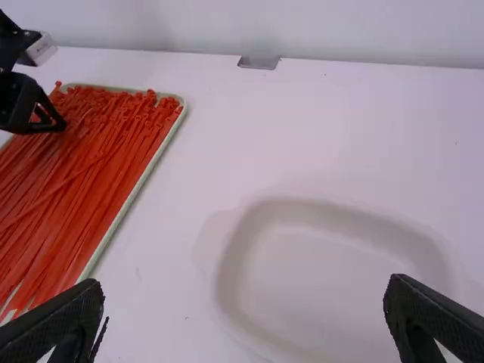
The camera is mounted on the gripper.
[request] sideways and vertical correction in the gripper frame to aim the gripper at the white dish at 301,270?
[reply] right 5.4 centimetres, down 12.4 centimetres
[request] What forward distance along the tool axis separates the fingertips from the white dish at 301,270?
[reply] 14.9 centimetres
